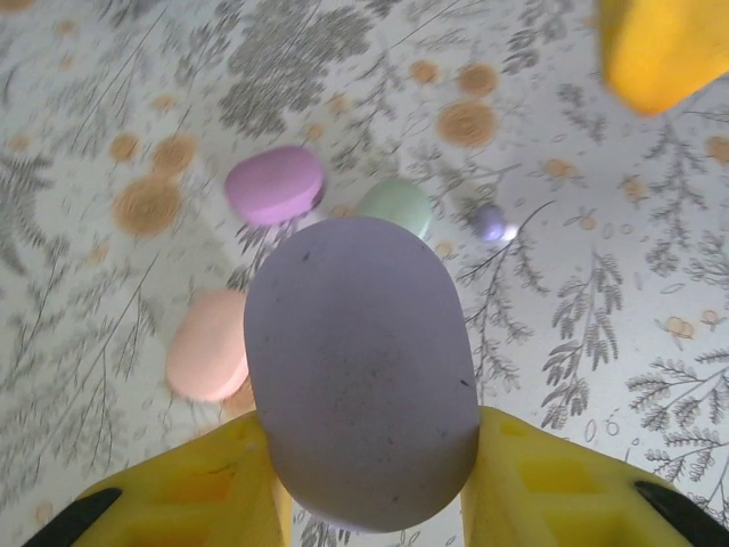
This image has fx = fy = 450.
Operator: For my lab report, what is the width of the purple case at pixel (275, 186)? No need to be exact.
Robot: 6 cm.
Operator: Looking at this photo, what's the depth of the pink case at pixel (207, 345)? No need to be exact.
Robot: 23 cm.
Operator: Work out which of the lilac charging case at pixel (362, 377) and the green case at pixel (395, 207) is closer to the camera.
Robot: The lilac charging case.
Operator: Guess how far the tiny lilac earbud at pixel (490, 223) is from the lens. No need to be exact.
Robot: 26 cm.
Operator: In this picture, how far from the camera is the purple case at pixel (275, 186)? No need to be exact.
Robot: 26 cm.
